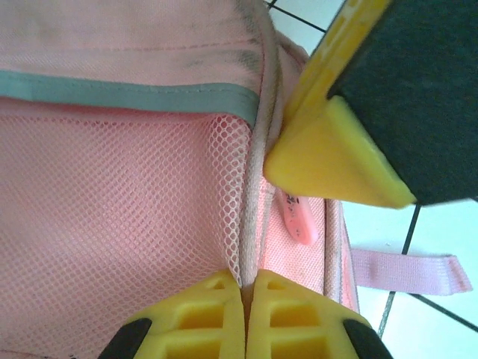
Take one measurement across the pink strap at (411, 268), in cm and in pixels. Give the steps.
True size ~ 2.6 cm
Endpoints: (410, 292), (412, 255)
Size in pixels = sqrt((412 - 410)**2 + (292 - 255)**2) = 37 px
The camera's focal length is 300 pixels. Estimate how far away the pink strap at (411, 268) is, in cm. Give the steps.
Depth = focal length * true size / size in pixels = 300 * 2.6 / 37 = 21.1 cm
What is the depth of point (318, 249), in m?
0.113
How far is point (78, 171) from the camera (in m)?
0.103
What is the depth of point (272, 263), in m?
0.103
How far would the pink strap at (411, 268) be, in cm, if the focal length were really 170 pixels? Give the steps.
Depth = focal length * true size / size in pixels = 170 * 2.6 / 37 = 11.9 cm
